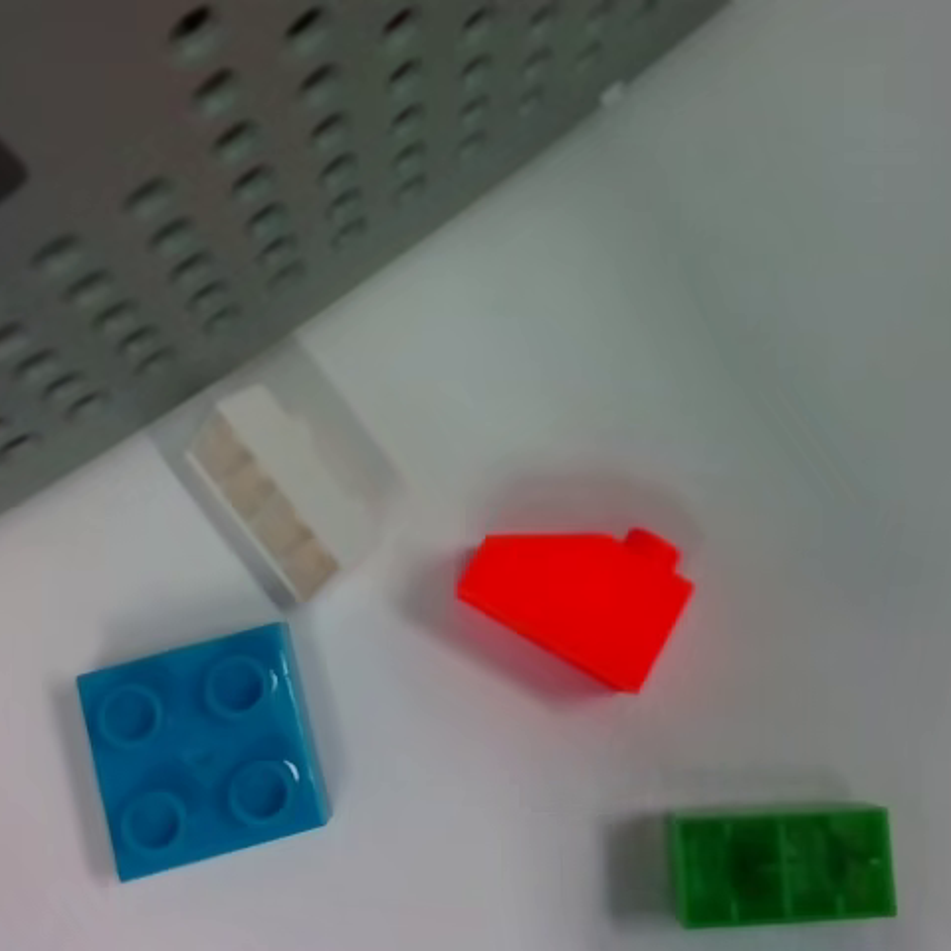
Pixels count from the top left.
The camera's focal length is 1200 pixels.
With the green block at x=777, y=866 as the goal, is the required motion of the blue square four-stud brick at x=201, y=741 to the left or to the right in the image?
right
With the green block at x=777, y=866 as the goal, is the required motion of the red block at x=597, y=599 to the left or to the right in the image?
right
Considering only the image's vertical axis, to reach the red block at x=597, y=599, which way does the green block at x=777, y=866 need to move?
up
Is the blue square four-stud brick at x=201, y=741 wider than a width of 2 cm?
Yes
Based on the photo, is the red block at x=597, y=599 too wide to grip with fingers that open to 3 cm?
No
